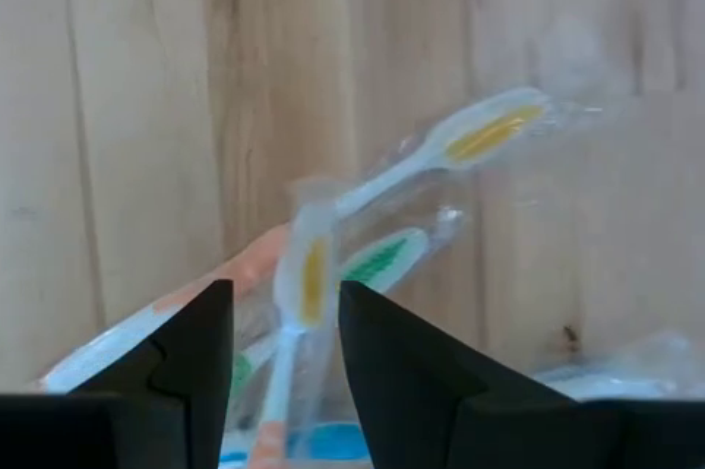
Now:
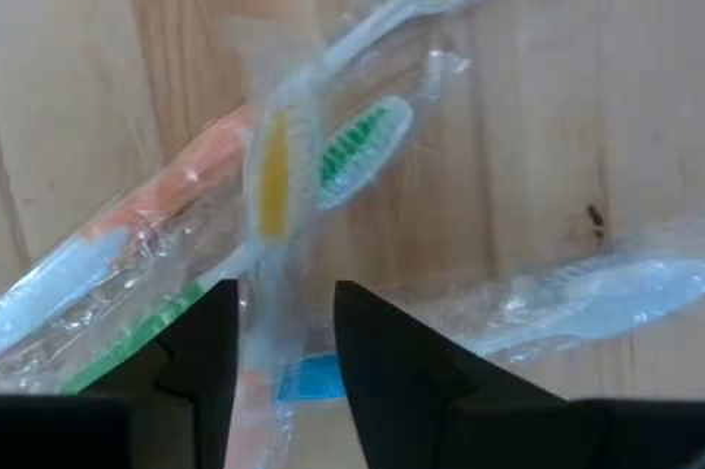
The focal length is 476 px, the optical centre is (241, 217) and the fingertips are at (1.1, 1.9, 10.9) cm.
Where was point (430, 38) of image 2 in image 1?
[446, 190]
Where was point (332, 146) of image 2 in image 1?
[358, 261]
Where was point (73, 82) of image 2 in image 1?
[162, 187]
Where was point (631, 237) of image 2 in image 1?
[602, 354]
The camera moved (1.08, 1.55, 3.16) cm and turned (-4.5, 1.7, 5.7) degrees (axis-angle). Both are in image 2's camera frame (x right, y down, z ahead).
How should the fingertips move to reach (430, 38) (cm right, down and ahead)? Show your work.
Match in image 1: (446, 190)
Lens distortion: small
With the camera's turn undone = (446, 190) rotated by (4.5, -1.7, -5.7) degrees = (426, 133)
Parallax in y = 133 - 38 = 95 px
Pixels from centre = 133 - 217 = -84 px
Depth = (focal length × move down - pixels from centre × move ahead) / parallax = (476 × 1.55 - (-84) × 3.16) / 95 = (737.8 - (-265.44)) / 95 = 1003.24 / 95 = 10.6 cm
Right of the camera = (x - centre x) × depth / focal length = (430 - 241) × 10.6 / 476 = 4.2 cm
Down from the camera = (y - centre y) × depth / focal length = (38 - 217) × 10.6 / 476 = -4.0 cm
Offset = (right, down, depth) - fingertips = (4.2, -4.0, 10.6) - (1.1, 1.9, 10.9) = (3.1, -5.9, -0.3) cm
Is that point where the fingertips would close? no
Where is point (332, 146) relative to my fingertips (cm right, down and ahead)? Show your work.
Match in image 1: (358, 261)
Lens distortion: small
With the camera's turn undone = (358, 261) rotated by (4.5, -1.7, -5.7) degrees = (345, 212)
Parallax in y = 212 - 146 = 66 px
Pixels from centre = 212 - 217 = -5 px
Depth = (focal length × move down - pixels from centre × move ahead) / parallax = (476 × 1.55 - (-5) × 3.16) / 66 = (737.8 - (-15.8)) / 66 = 753.6 / 66 = 11.4 cm
Right of the camera = (x - centre x) × depth / focal length = (332 - 241) × 11.4 / 476 = 2.2 cm
Down from the camera = (y - centre y) × depth / focal length = (146 - 217) × 11.4 / 476 = -1.7 cm
Offset = (right, down, depth) - fingertips = (2.2, -1.7, 11.4) - (1.1, 1.9, 10.9) = (1.1, -3.6, 0.5) cm
Is that point where the fingertips would close? no
